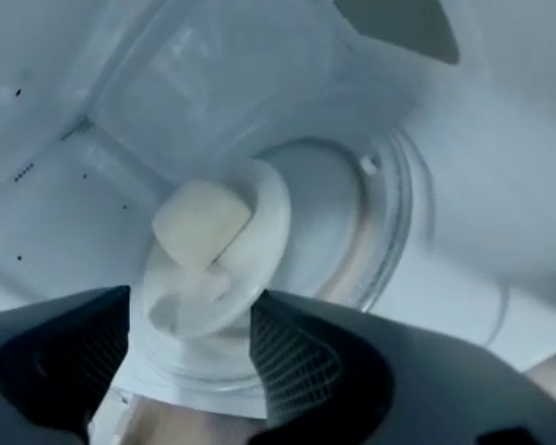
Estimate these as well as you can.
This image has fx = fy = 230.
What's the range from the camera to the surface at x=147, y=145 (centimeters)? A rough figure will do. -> 27 cm
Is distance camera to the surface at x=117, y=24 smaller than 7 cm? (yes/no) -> No
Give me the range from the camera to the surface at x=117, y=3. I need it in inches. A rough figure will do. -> 4 in
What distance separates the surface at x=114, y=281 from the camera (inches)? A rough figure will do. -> 8 in
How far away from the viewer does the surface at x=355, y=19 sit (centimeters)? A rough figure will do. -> 13 cm
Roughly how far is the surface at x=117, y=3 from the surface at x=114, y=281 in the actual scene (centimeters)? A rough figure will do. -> 26 cm
